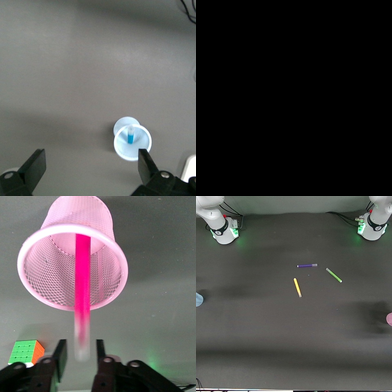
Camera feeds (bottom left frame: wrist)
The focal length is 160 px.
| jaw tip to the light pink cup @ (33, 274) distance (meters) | 0.095 |
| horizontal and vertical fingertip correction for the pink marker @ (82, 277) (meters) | 0.003 right / 0.079 up |
